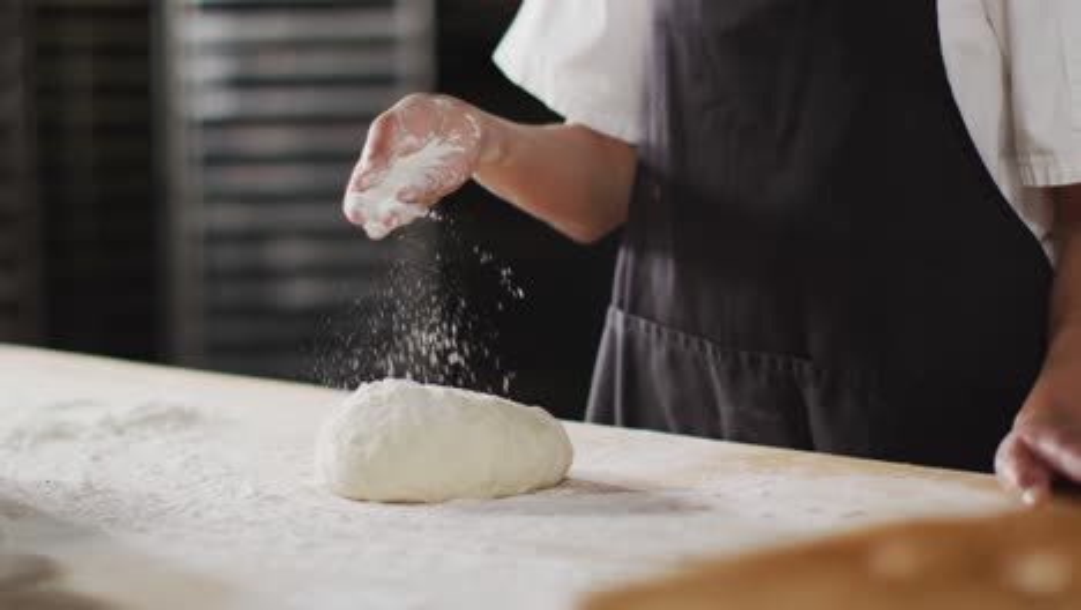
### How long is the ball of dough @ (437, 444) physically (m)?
0.23

